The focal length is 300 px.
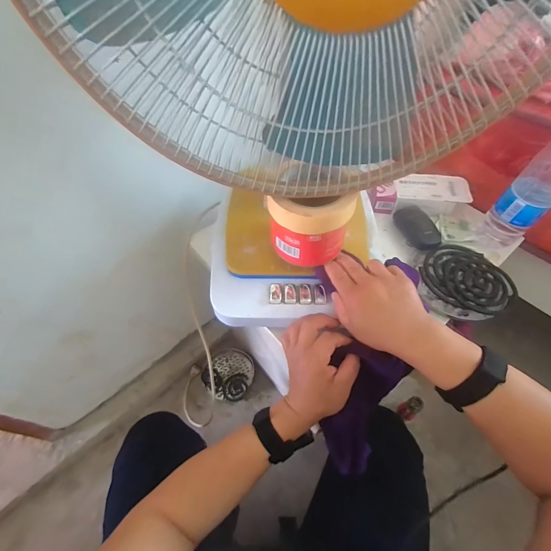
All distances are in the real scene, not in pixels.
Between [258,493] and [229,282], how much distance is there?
56.4cm

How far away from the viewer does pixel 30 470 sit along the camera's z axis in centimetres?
69.4

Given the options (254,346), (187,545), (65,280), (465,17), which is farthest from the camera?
(254,346)

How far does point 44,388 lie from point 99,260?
284 millimetres

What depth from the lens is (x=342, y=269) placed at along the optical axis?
1.289ft

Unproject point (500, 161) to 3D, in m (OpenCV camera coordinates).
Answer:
(0.395, -0.199, 0.530)

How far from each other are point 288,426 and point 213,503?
0.116 meters

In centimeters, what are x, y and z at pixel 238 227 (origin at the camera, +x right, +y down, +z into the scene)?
(-5.6, -7.3, 45.8)

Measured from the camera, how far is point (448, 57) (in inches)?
9.96

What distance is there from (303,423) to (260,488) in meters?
0.474

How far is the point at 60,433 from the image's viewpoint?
0.735m

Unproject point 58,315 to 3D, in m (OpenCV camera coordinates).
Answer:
(-0.414, 0.076, 0.577)

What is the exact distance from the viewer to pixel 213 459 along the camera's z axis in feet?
1.183

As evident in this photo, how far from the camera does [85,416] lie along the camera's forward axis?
0.761 meters

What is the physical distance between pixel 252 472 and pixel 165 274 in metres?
0.477

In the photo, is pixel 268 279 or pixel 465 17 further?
pixel 268 279

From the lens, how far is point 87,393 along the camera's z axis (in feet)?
2.278

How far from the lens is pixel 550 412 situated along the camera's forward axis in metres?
0.279

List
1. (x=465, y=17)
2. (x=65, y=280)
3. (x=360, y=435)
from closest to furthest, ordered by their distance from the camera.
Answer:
(x=465, y=17), (x=360, y=435), (x=65, y=280)

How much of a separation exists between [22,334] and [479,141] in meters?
0.892

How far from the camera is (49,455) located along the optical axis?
712 millimetres

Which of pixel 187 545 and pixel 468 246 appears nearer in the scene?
pixel 187 545
